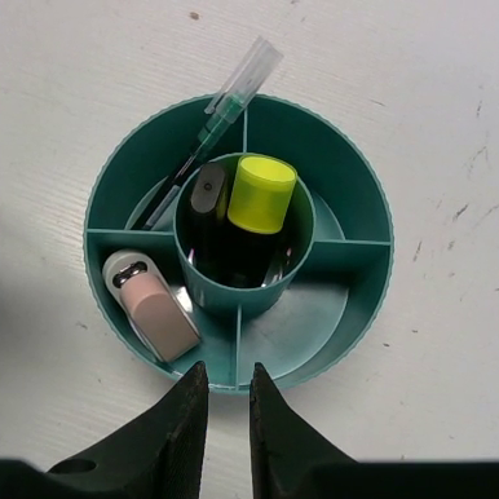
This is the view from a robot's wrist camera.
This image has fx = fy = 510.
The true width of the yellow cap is 0.025 m.
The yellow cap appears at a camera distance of 0.212 m.
